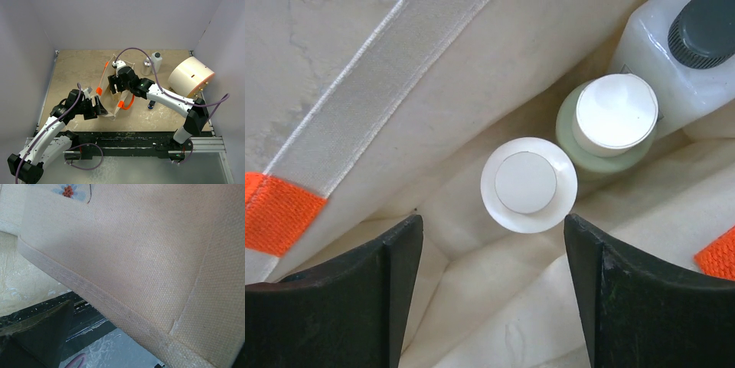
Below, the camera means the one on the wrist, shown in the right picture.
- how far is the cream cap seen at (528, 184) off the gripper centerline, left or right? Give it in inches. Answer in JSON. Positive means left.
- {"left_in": -0.9}
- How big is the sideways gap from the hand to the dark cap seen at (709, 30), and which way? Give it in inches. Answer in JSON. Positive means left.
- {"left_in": -4.4}
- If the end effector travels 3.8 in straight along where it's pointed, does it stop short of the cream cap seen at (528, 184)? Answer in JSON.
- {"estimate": false}
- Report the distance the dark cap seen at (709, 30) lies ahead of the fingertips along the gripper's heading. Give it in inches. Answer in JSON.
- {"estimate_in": 3.1}
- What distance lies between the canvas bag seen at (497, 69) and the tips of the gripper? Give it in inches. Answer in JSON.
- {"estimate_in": 3.5}
